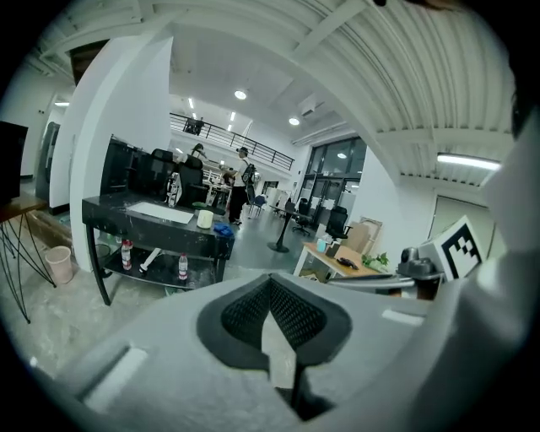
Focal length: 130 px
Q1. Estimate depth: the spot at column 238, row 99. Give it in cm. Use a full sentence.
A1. The distance between the lens and the spot at column 238, row 99 is 473.2 cm.

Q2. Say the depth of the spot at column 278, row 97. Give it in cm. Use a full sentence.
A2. The spot at column 278, row 97 appears at a camera distance of 439.3 cm.

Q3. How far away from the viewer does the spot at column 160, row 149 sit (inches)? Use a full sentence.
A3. The camera is separated from the spot at column 160, row 149 by 57.8 in.

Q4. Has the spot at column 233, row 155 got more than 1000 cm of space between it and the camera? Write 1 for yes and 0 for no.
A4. 0

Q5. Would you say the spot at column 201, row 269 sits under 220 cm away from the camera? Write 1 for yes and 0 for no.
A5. 1

